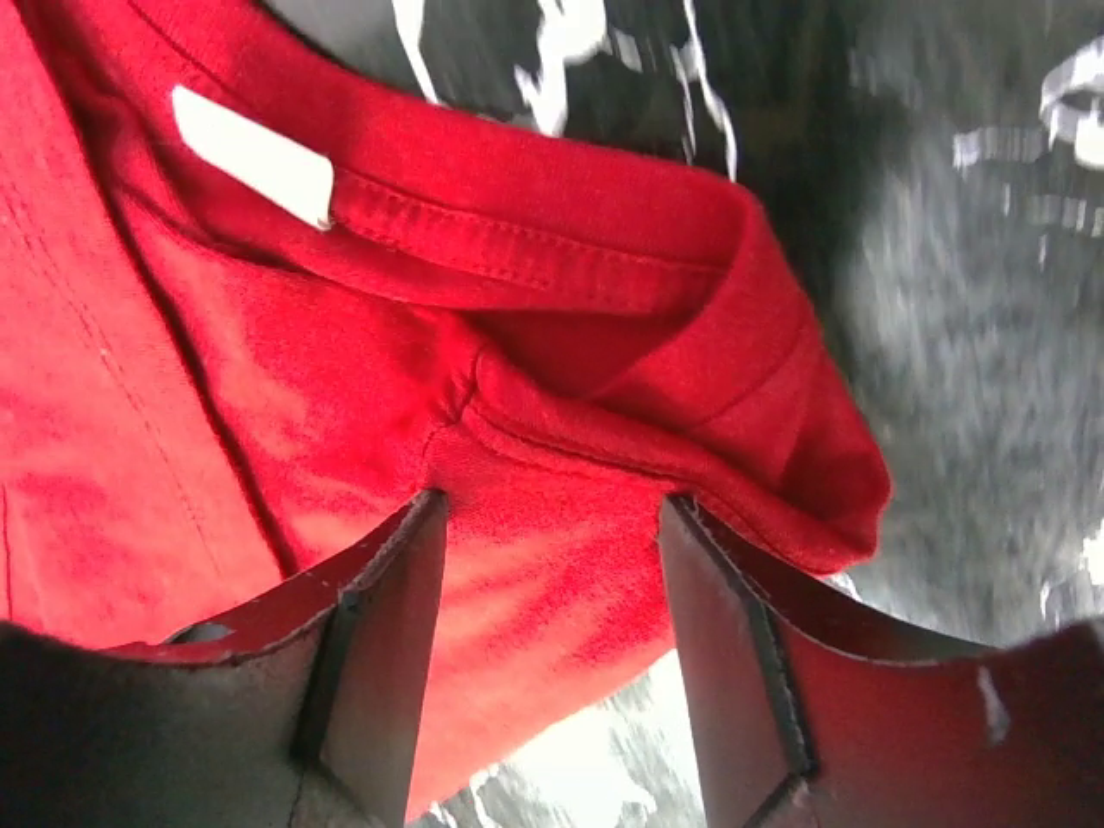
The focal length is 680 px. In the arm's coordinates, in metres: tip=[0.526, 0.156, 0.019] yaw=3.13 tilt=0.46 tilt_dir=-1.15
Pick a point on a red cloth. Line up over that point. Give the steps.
Red cloth: pixel (554, 332)
Spot straight below the gripper: (550, 509)
Gap right in the image ≈ 0.002 m
Gap up in the image ≈ 0.041 m
Image right, in the arm's axes = (cos(yaw), sin(yaw)) = (cos(3.13), sin(3.13)) = (-1.000, 0.012)
Image up, in the arm's axes = (-sin(yaw), cos(yaw)) = (-0.012, -1.000)
Move = gap right × image right + gap up × image up = 0.002 × (-1.000, 0.012) + 0.041 × (-0.012, -1.000) = (-0.002, -0.041) m
Target = tip + move = (0.526, 0.156) + (-0.002, -0.041) = (0.524, 0.115) m
Distance to move = √((-0.002)² + (-0.041)²) = 0.041 m
Lined up before the move (within 0.02 m)? 0.041 ≥ 0.02, so no
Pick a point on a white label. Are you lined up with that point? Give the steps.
White label: pixel (288, 173)
Spot straight below the gripper: (550, 509)
Gap right in the image ≈ -0.048 m
Gap up in the image ≈ 0.070 m
Image right, in the arm's axes = (cos(yaw), sin(yaw)) = (cos(3.13), sin(3.13)) = (-1.000, 0.012)
Image up, in the arm's axes = (-sin(yaw), cos(yaw)) = (-0.012, -1.000)
Move = gap right × image right + gap up × image up = -0.048 × (-1.000, 0.012) + 0.070 × (-0.012, -1.000) = (0.047, -0.071) m
Target = tip + move = (0.526, 0.156) + (0.047, -0.071) = (0.573, 0.085) m
Distance to move = √(0.047² + (-0.071)²) = 0.085 m
Lined up (within 0.02 m)? 0.085 ≥ 0.02, so no
